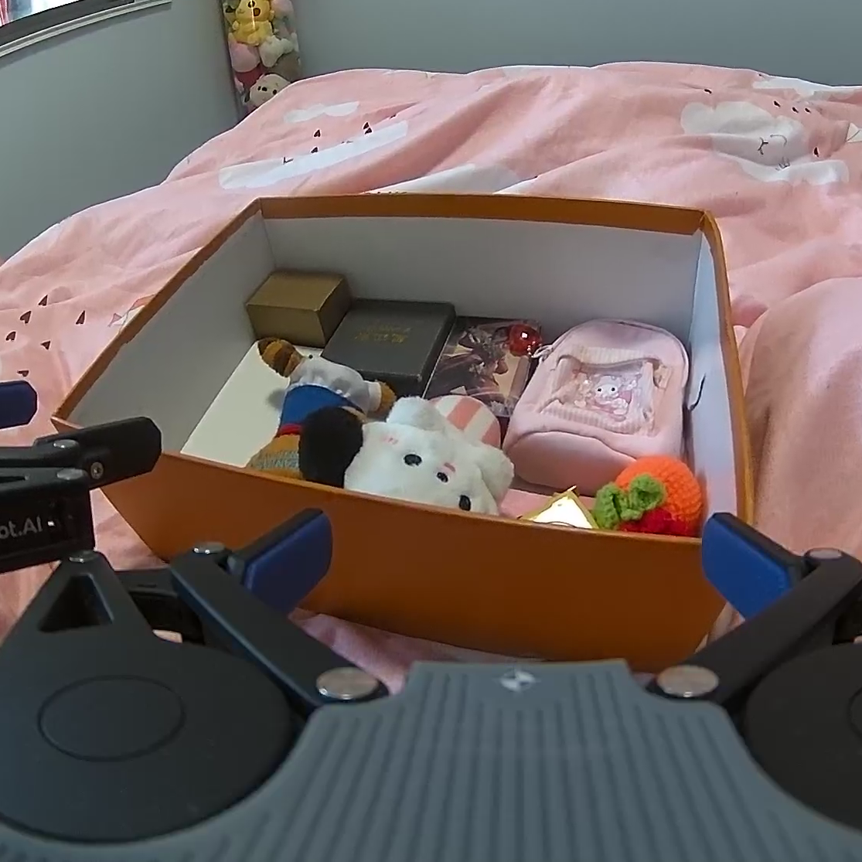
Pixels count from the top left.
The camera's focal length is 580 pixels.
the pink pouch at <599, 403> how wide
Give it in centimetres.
8.7 cm, roughly.
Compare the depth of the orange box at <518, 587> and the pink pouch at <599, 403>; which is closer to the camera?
The orange box sits closer.
